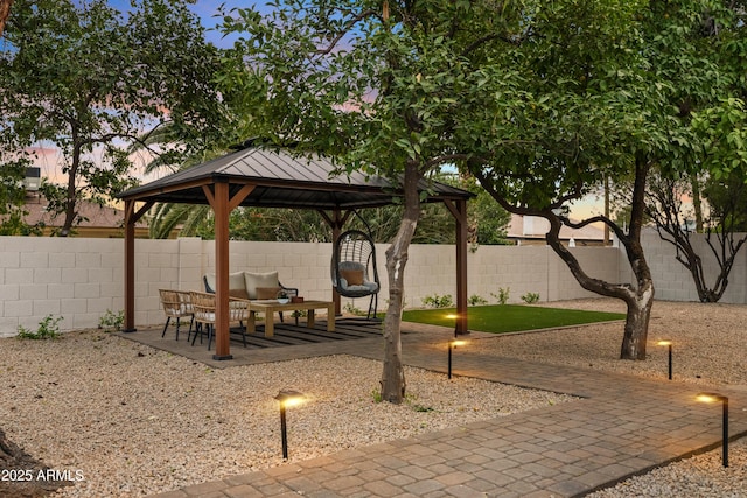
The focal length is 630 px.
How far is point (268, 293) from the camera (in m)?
9.734
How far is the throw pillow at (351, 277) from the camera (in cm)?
1055.5
